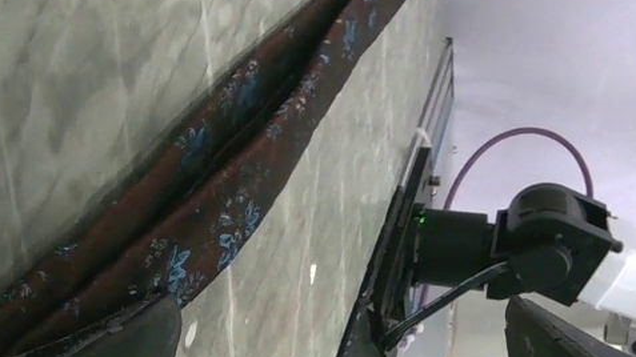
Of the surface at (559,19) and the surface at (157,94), the surface at (559,19) is higher.
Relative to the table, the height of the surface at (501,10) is 2.1 inches.
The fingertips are 2.0 inches off the table.
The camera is 3.7 inches above the table.
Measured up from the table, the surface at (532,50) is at 3.5 inches.
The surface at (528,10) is 3.2 inches above the table.
